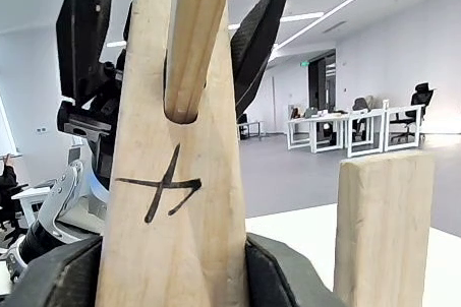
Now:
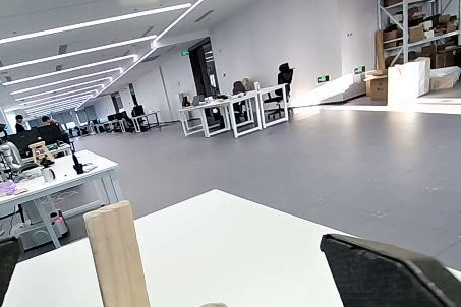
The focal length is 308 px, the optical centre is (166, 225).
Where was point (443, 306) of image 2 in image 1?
on the gripper
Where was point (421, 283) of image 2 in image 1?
on the gripper
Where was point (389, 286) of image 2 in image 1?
on the gripper
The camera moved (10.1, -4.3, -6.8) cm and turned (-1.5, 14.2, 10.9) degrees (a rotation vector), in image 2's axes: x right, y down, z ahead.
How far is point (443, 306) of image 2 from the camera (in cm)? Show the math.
Same point in image 1: it moves with the camera, so can't triangulate
Depth by eye: about 6.2 cm
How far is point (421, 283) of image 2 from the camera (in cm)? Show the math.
Same point in image 1: it moves with the camera, so can't triangulate
Depth by eye: about 6.5 cm
